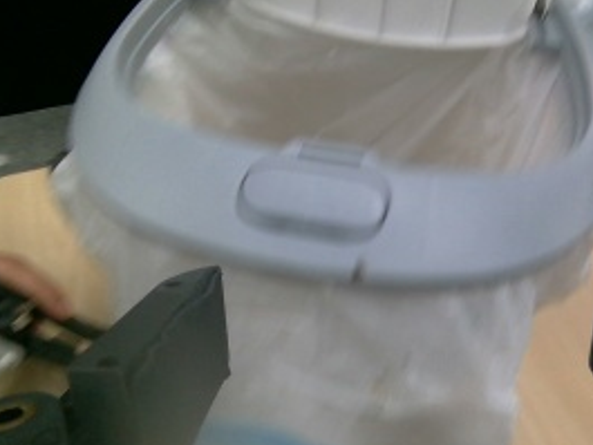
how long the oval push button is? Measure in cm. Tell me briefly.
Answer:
Along its longest axis, the oval push button measures 3.9 cm.
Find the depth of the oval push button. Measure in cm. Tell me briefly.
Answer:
The oval push button appears at a camera distance of 13.5 cm.
